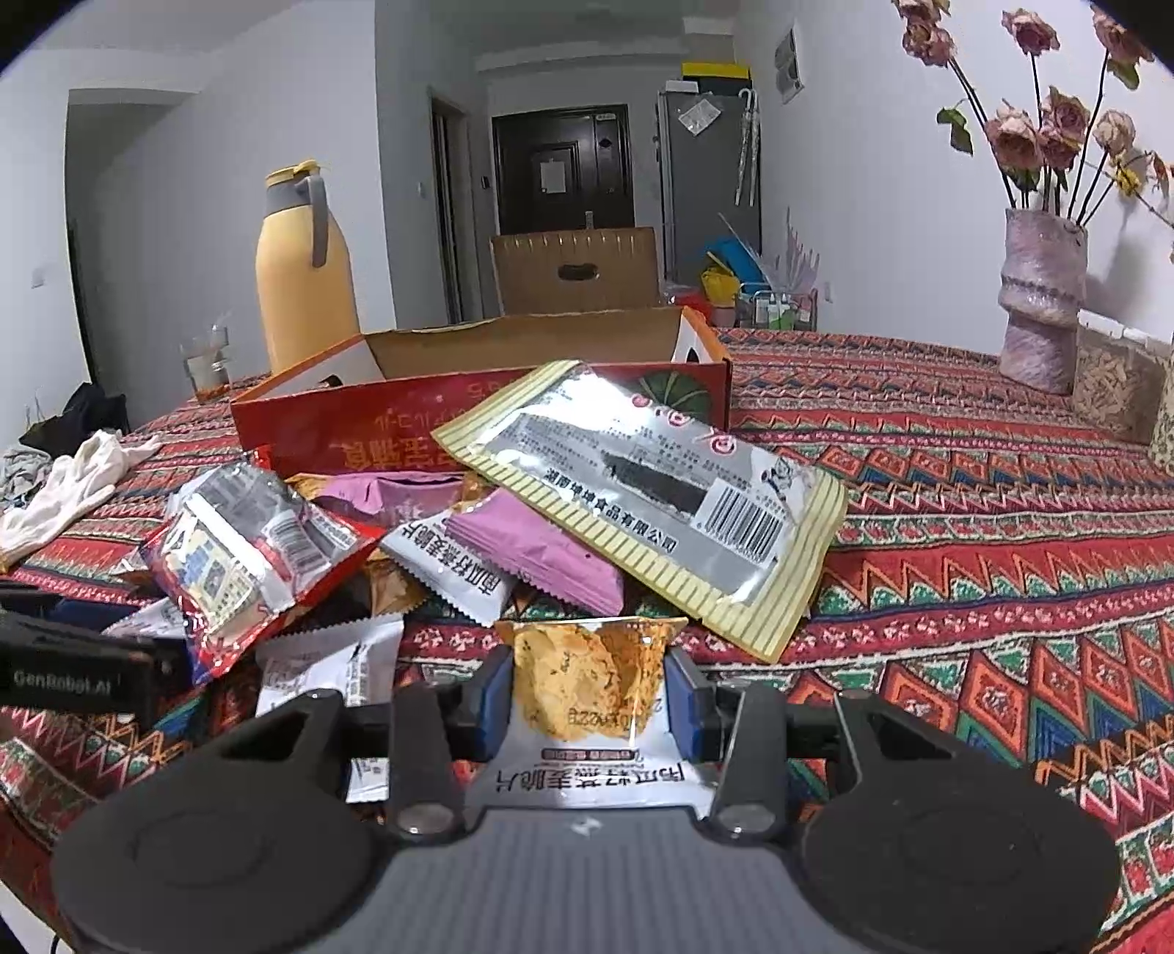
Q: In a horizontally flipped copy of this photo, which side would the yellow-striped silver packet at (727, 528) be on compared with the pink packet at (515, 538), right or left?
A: left
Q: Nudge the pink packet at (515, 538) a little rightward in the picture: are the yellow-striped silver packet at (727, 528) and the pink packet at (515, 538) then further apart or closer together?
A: closer together
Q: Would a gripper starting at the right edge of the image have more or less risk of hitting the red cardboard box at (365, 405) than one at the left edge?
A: less
